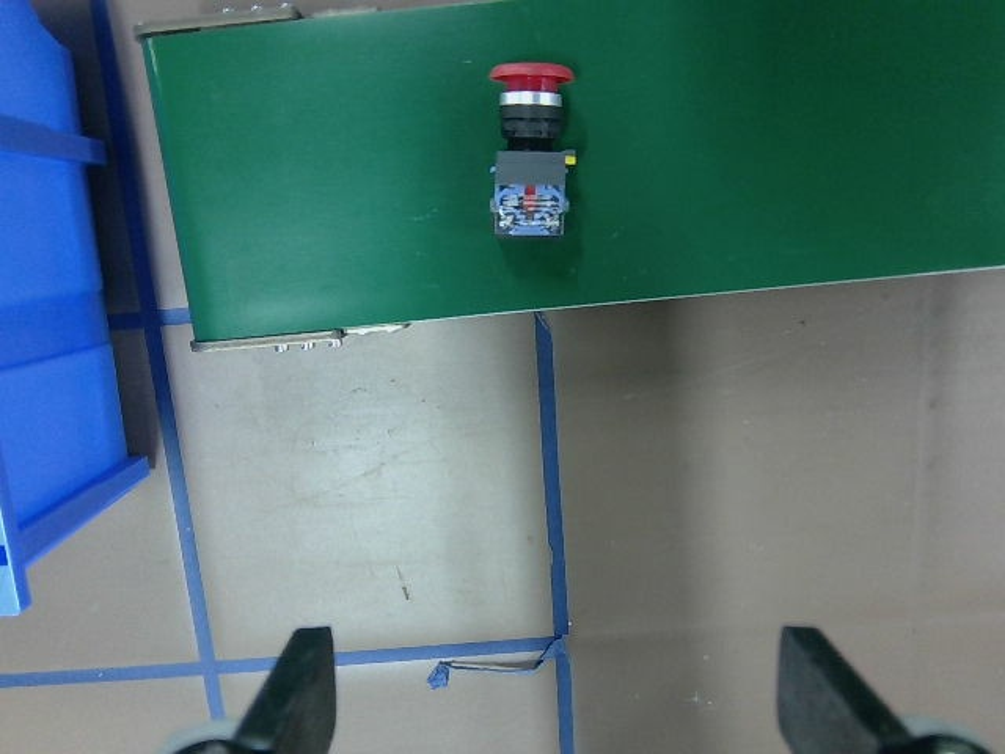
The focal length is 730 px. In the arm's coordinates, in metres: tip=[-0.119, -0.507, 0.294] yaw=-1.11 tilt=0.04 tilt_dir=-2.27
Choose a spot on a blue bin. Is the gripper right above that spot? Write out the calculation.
Blue bin: pixel (68, 467)
Where the gripper would land: (521, 398)
Error right in the picture ≈ -0.246 m
Error up in the picture ≈ -0.019 m
Picture right, in the arm's axes = (cos(yaw), sin(yaw)) = (cos(-1.11), sin(-1.11)) = (0.445, -0.896)
Picture up, in the arm's axes = (-sin(yaw), cos(yaw)) = (0.896, 0.445)
Move = error right * picture right + error up * picture up = -0.246 * (0.445, -0.896) + (-0.019) * (0.896, 0.445) = (-0.126, 0.212) m
New position = tip + move = (-0.119, -0.507) + (-0.126, 0.212) = (-0.245, -0.295) m
Length of the move = sqrt((-0.126)^2 + 0.212^2) = 0.247 m
Lined up (within 0.02 m)? 0.247 >= 0.02, so no
